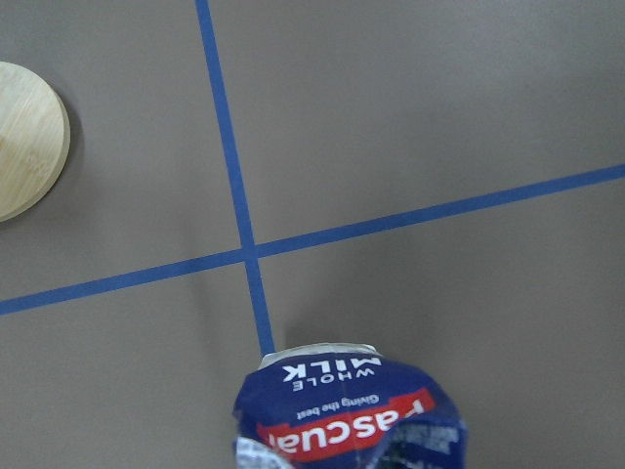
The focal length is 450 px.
Prompt: Give the depth of the surface at [402, 34] relative to the camera. (in inches) A rough figure will do. Number only.
Response: 14

Prompt: What's the distance between the surface at [76, 203] and the surface at [186, 321]? (in inches) A rough figure will do. Number only.
Response: 5

Prompt: Looking at this photo, what's the depth of the surface at [76, 203]? (in inches) A rough figure will do. Number only.
Response: 13

Prompt: Compute the depth of the surface at [585, 27] in camera coordinates. (in inches) A rough figure will do. Number only.
Response: 14

